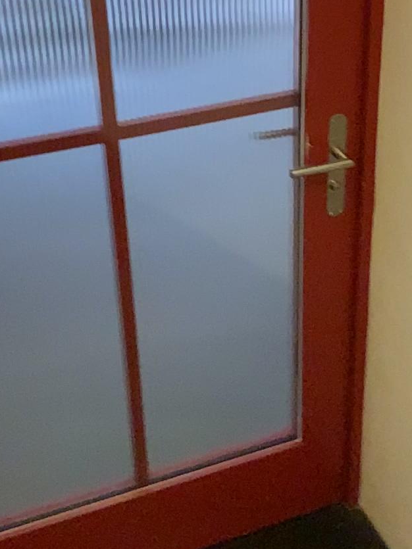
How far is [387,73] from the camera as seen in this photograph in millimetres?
1851

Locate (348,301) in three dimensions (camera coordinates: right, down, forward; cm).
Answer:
(31, 6, 226)

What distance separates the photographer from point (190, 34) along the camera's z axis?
10.6 feet

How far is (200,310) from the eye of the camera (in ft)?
10.8

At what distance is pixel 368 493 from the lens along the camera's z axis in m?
2.43

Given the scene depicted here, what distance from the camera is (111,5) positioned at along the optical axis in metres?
3.29

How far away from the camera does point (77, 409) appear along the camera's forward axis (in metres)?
2.97

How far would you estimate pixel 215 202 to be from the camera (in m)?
3.43

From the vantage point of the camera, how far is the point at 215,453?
8.16 ft

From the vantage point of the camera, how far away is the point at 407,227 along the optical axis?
1967 millimetres
